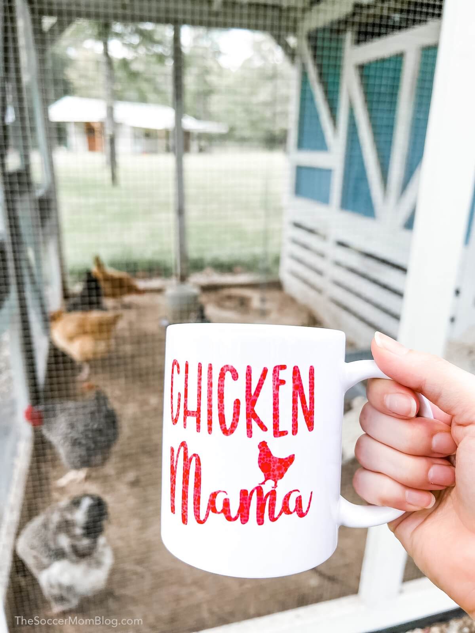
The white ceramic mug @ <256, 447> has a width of 3.8 in.
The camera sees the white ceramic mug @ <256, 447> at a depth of 8.2 in.
